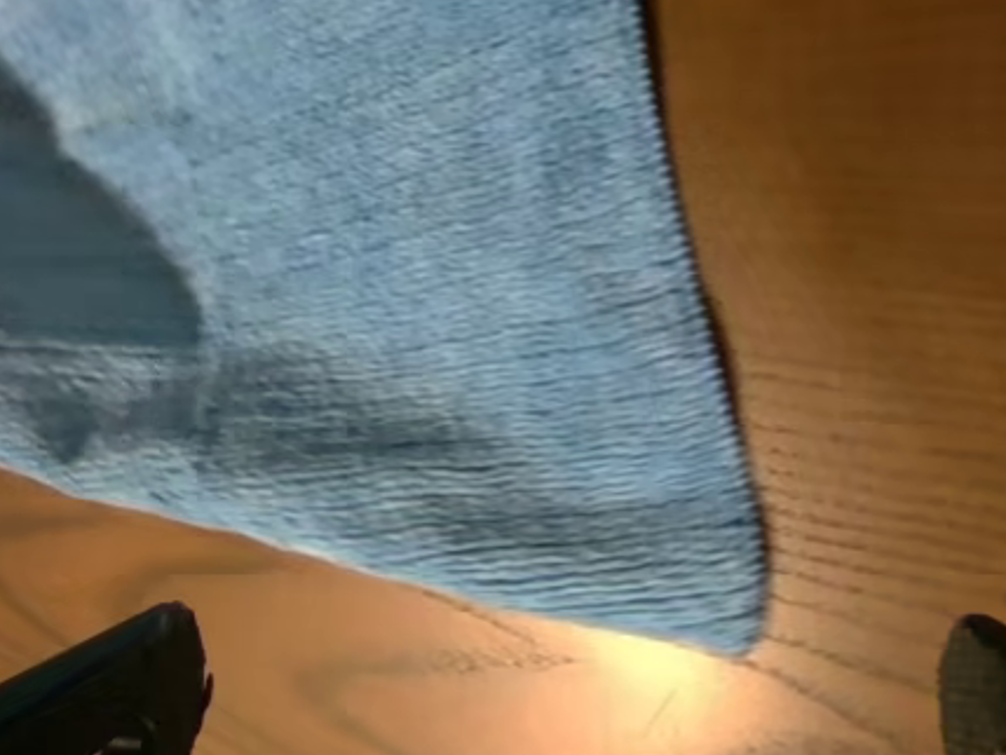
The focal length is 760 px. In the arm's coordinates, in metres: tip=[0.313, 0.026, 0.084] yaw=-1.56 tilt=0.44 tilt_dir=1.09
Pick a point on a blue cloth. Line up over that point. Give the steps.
Blue cloth: pixel (256, 259)
Going straight down, the gripper lands at: (720, 456)
Gap right in the image ≈ -0.141 m
Gap up in the image ≈ 0.043 m
Image right, in the arm's axes = (cos(yaw), sin(yaw)) = (cos(-1.56), sin(-1.56)) = (0.011, -1.000)
Image up, in the arm's axes = (-sin(yaw), cos(yaw)) = (1.000, 0.011)
Move = gap right * image right + gap up * image up = -0.141 * (0.011, -1.000) + 0.043 * (1.000, 0.011) = (0.041, 0.141) m
Target = tip + move = (0.313, 0.026) + (0.041, 0.141) = (0.354, 0.167) m
Distance to move = sqrt(0.041^2 + 0.141^2) = 0.147 m
Lined up to begin with (within 0.02 m)? 0.147 >= 0.02, so no
